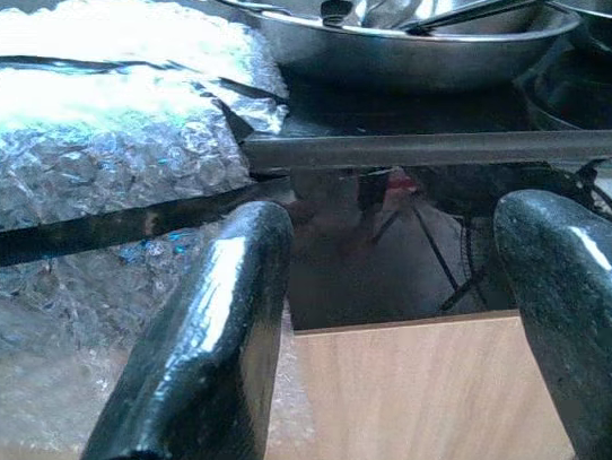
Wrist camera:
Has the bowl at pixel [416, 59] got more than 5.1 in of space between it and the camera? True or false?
true
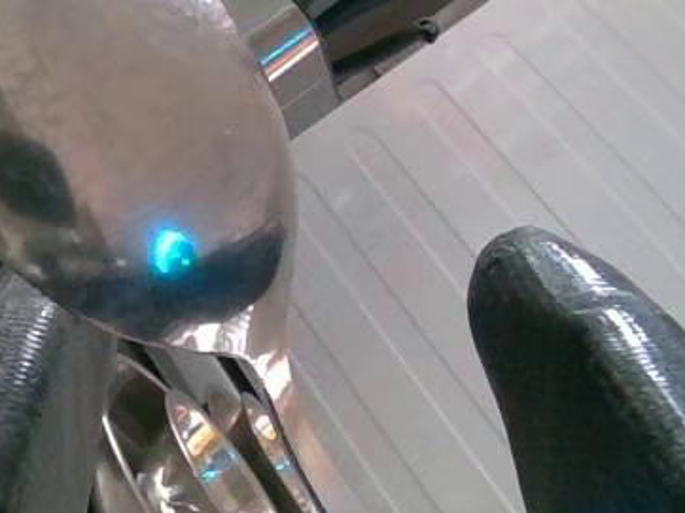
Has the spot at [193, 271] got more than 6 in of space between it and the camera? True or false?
false
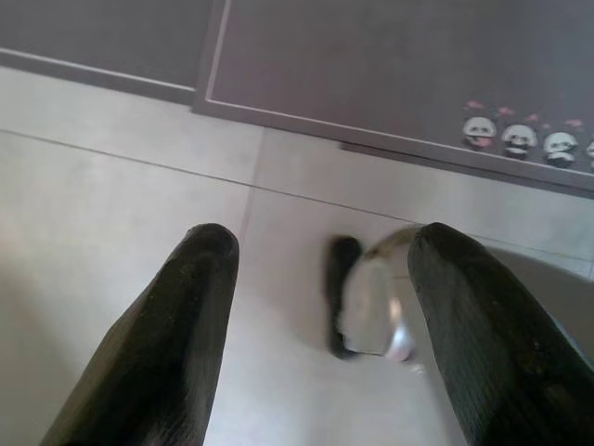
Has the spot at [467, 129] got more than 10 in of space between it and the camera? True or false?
true
